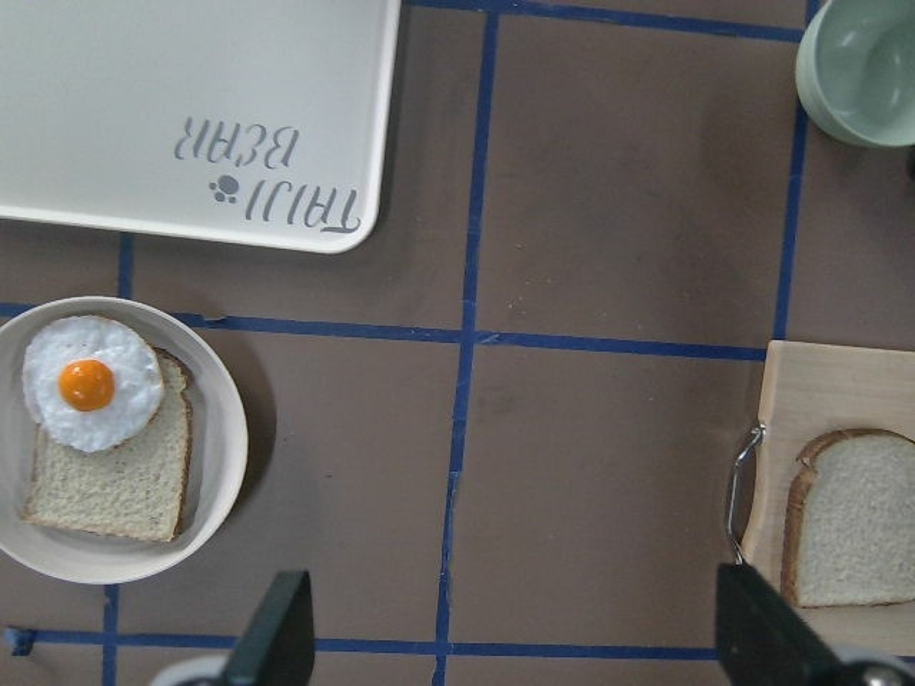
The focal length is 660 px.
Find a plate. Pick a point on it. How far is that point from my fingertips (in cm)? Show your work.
Where the fingertips would meet: at (509, 582), depth ≈ 16.0 cm
Plate: at (72, 556), depth ≈ 45.9 cm
Ahead = object depth - fingertip depth = 45.9 - 16.0 = 29.9 cm
Right of the fingertips ≈ -28.1 cm
Down from the fingertips ≈ 9.1 cm
Straight-line distance = √(ahead² + right² + down²) = √(29.9² + (-28.1)² + 9.1²) = 42.0 cm
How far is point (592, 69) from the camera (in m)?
0.47
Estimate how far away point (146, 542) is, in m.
0.47
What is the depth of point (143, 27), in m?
0.45
